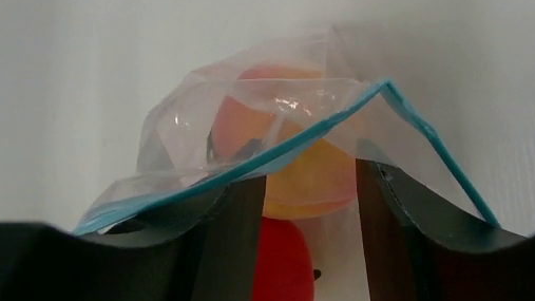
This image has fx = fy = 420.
the red fruit at (280, 248) left/right of gripper - Left
depth of the red fruit at (280, 248) - 18.6 centimeters
